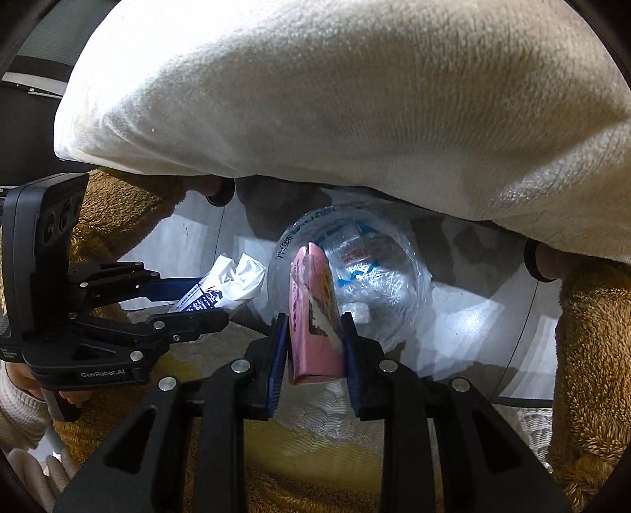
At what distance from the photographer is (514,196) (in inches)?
3.14

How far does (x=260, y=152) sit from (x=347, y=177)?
6.2cm

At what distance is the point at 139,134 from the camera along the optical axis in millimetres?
126

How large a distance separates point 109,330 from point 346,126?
15.4 cm

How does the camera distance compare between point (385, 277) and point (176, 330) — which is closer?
point (176, 330)

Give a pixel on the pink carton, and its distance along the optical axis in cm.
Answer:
(312, 312), 9.2 cm

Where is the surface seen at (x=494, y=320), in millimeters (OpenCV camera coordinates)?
(360, 115, 369)

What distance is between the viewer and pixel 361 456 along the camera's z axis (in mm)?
198

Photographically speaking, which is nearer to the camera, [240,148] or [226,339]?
[240,148]

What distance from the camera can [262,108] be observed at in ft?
0.288

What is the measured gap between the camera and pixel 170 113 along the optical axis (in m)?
0.098

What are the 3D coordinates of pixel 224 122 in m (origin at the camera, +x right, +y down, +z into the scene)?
(-0.046, -0.073, 0.107)

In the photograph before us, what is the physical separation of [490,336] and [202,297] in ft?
1.645

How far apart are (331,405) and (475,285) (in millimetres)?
338

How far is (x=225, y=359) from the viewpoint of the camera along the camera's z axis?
33.2 centimetres

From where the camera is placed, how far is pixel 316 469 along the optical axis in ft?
0.597

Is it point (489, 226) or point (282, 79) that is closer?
point (282, 79)

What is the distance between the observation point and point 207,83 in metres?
0.071
